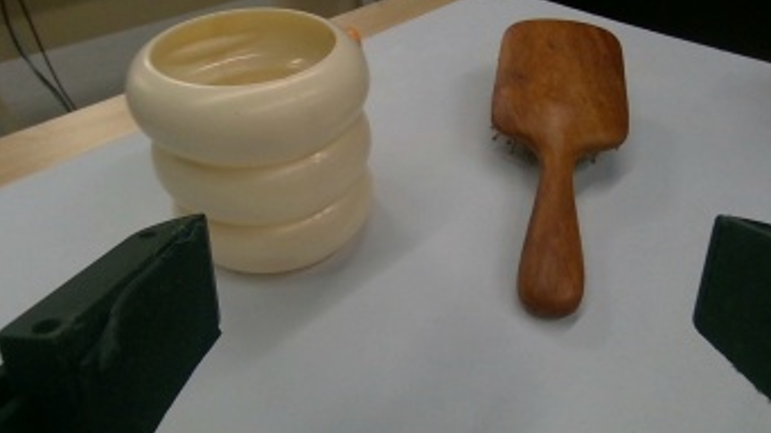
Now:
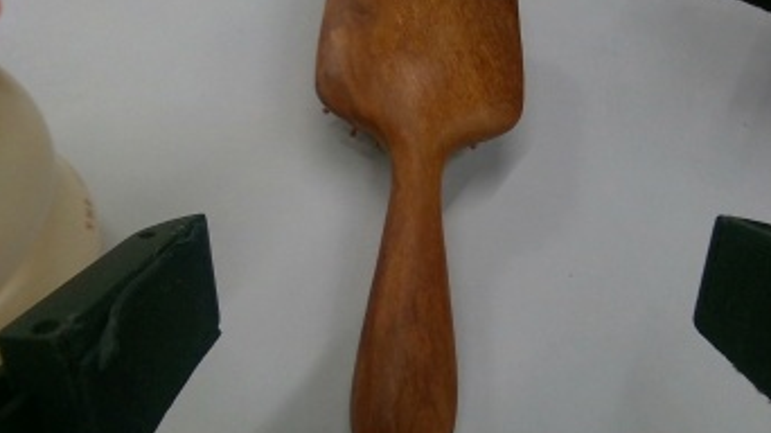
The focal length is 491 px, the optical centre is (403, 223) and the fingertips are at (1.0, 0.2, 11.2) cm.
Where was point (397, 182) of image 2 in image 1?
[544, 168]
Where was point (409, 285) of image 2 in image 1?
[554, 217]
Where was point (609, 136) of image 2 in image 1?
[701, 162]
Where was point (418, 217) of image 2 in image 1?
[558, 185]
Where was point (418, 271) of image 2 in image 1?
[559, 211]
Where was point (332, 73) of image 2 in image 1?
[502, 110]
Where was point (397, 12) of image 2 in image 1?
[544, 77]
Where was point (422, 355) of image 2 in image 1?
[563, 250]
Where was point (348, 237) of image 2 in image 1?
[510, 206]
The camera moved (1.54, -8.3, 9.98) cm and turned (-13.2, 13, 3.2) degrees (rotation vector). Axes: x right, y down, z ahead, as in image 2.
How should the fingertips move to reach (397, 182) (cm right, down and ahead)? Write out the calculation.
Match in image 1: (544, 168)
Lens distortion: small
Corrected for the turn = (544, 168) rotated by (13.2, -13, -3.2) degrees = (426, 47)
Disparity in y = 47 - 182 = -135 px
Pixels from centre = 47 - 223 = -176 px
Depth = (focal length * move down - pixels from centre * move ahead) / disparity = (491 * (-8.3) - (-176) * 9.98) / (-135) = (-4075.3 - (-1756.48)) / (-135) = -2318.82 / (-135) = 17.2 cm
Right of the camera = (x - centre x) * depth / focal length = (397 - 403) * 17.2 / 491 = -0.2 cm
Down from the camera = (y - centre y) * depth / focal length = (182 - 223) * 17.2 / 491 = -1.4 cm
From the fingertips = (right, down, depth) - fingertips = (-0.2, -1.4, 17.2) - (1.0, 0.2, 11.2) = (-1.2, -1.6, 6.0) cm
Is that point where the fingertips would close? no
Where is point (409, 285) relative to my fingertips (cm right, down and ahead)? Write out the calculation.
Match in image 1: (554, 217)
Lens distortion: small
Corrected for the turn = (554, 217) rotated by (13.2, -13, -3.2) degrees = (437, 98)
Disparity in y = 98 - 285 = -187 px
Pixels from centre = 98 - 223 = -125 px
Depth = (focal length * move down - pixels from centre * move ahead) / disparity = (491 * (-8.3) - (-125) * 9.98) / (-187) = (-4075.3 - (-1247.5)) / (-187) = -2827.8 / (-187) = 15.1 cm
Right of the camera = (x - centre x) * depth / focal length = (409 - 403) * 15.1 / 491 = 0.2 cm
Down from the camera = (y - centre y) * depth / focal length = (285 - 223) * 15.1 / 491 = 1.9 cm
From the fingertips = (right, down, depth) - fingertips = (0.2, 1.9, 15.1) - (1.0, 0.2, 11.2) = (-0.8, 1.7, 3.9) cm
Is that point where the fingertips would close? no
